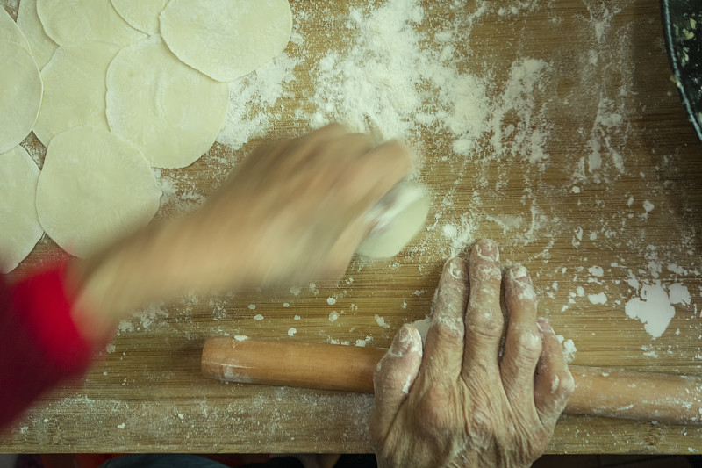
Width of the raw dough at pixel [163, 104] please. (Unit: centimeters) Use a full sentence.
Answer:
To grasp the raw dough at pixel [163, 104], the gripper must open about 7.8 cm.
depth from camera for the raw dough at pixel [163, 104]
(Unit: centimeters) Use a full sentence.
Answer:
The raw dough at pixel [163, 104] lies at roughly 37.6 cm from the camera.
